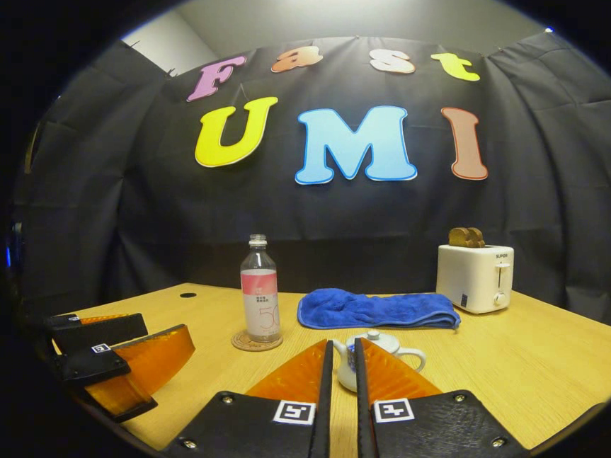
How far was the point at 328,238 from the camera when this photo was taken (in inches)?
26.00

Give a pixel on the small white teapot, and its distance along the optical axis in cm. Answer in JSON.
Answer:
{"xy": [347, 373], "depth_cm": 19.1}

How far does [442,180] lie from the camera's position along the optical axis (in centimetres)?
60.6

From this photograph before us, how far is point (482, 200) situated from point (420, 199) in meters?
0.239

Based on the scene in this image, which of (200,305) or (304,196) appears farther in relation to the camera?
(304,196)

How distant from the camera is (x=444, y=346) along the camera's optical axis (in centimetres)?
25.4

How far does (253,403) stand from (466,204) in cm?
77.1

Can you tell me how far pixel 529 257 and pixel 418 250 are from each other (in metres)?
0.424

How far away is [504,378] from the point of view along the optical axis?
126 mm

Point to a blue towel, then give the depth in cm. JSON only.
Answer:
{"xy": [379, 309], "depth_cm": 41.9}

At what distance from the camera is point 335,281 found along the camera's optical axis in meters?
0.656

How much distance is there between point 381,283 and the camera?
24.71 inches

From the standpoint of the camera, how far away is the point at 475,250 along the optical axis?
379 mm

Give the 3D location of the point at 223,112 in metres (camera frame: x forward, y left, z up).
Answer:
(0.731, 0.337, 0.510)

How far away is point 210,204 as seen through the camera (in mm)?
727

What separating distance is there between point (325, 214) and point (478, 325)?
518mm

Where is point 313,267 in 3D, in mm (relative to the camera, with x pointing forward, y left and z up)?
(669, -24, -132)

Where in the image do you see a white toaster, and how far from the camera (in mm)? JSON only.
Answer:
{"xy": [476, 278], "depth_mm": 359}

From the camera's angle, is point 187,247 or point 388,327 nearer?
point 388,327
